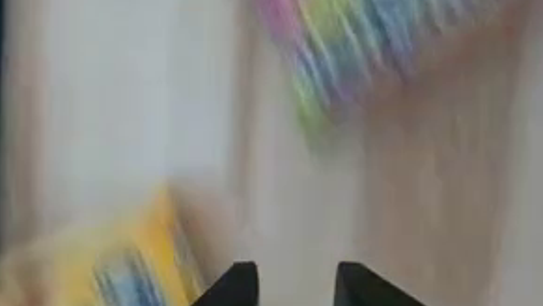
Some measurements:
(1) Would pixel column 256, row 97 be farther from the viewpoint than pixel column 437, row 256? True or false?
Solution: true
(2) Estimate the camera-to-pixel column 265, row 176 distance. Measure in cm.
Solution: 22.3
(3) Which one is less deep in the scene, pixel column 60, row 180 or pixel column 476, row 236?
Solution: pixel column 476, row 236
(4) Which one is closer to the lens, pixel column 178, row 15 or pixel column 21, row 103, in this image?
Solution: pixel column 178, row 15
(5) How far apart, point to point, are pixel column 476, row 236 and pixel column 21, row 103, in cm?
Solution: 21.1
